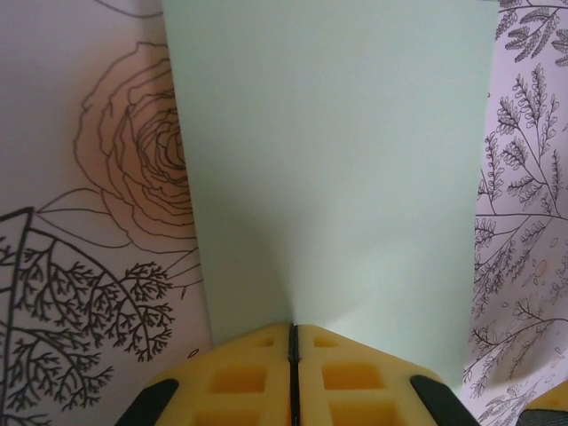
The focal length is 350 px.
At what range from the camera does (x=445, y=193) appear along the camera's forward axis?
11.1 cm

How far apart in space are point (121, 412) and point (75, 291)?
1.25 inches

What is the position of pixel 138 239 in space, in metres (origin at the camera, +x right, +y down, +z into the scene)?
(-0.029, 0.005, 0.068)

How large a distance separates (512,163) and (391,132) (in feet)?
0.212

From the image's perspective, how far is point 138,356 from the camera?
7.5cm

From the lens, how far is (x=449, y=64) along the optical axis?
0.097 metres

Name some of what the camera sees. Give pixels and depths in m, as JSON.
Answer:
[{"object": "paper", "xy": [337, 160], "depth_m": 0.086}]

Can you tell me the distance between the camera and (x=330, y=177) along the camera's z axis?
0.284 feet

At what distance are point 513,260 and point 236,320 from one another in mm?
126

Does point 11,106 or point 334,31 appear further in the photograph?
point 334,31

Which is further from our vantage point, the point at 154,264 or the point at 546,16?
the point at 546,16

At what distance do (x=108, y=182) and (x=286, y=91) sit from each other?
4.0cm

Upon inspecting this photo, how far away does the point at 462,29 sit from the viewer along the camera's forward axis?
0.313 feet

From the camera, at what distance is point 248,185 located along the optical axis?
76 millimetres

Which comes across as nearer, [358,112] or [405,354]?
[358,112]

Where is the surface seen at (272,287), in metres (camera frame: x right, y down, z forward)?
(-0.004, 0.018, 0.087)

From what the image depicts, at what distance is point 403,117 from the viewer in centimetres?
9.3

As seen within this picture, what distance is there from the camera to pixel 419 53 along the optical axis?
0.090m
